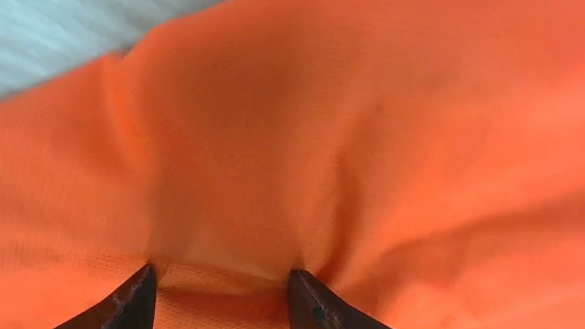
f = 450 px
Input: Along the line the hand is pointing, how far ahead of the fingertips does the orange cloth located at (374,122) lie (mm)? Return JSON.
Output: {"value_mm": 18}
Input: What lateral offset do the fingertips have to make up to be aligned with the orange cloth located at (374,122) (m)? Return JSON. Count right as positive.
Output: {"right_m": 0.042}
